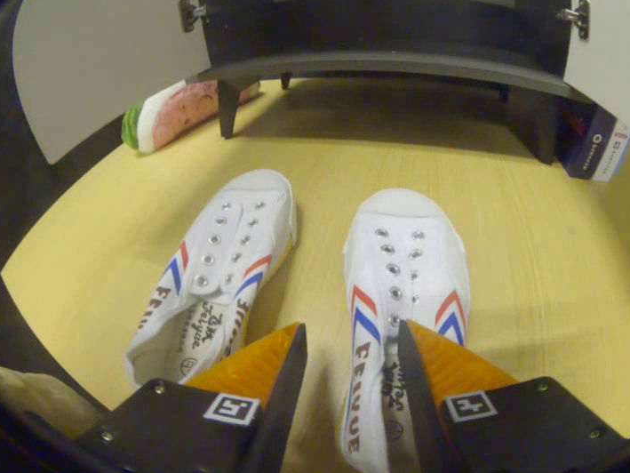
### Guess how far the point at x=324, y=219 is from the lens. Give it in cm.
approximately 25.0 cm

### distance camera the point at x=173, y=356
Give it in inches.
approximately 6.2 in

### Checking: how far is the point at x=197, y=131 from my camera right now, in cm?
approximately 42.9 cm

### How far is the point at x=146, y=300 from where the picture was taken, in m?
approximately 0.214 m

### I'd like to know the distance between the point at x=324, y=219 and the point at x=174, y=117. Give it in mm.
approximately 343 mm

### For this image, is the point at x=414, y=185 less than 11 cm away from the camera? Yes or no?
no

